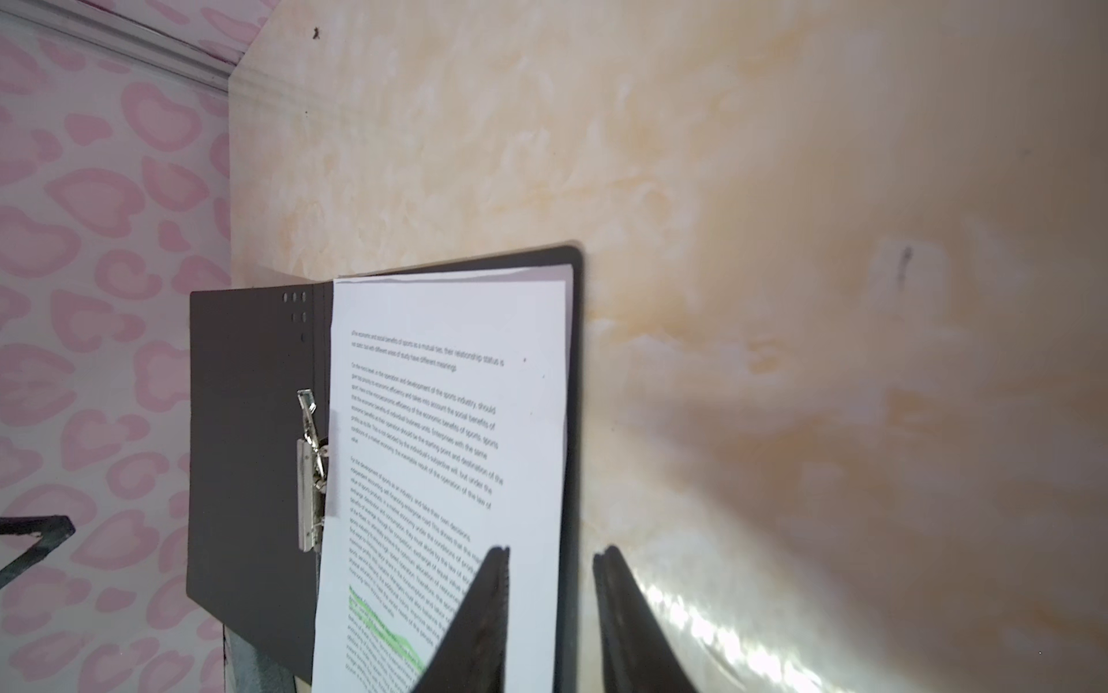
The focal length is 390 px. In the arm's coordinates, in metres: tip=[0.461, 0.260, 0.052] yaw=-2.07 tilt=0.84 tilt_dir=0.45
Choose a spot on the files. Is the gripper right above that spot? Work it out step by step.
Files: at (448, 420)
Going straight down, the gripper lands at: (625, 515)
Gap right in the picture ≈ -0.094 m
Gap up in the picture ≈ 0.017 m
Picture right, in the arm's axes = (cos(yaw), sin(yaw)) = (cos(-2.07), sin(-2.07)) = (-0.479, -0.878)
Picture up, in the arm's axes = (-sin(yaw), cos(yaw)) = (0.878, -0.479)
Move = gap right × picture right + gap up × picture up = -0.094 × (-0.479, -0.878) + 0.017 × (0.878, -0.479) = (0.060, 0.074) m
New position = tip + move = (0.461, 0.260) + (0.060, 0.074) = (0.521, 0.334) m
Distance to move = √(0.060² + 0.074²) = 0.095 m
Lined up (within 0.02 m)? 0.095 ≥ 0.02, so no
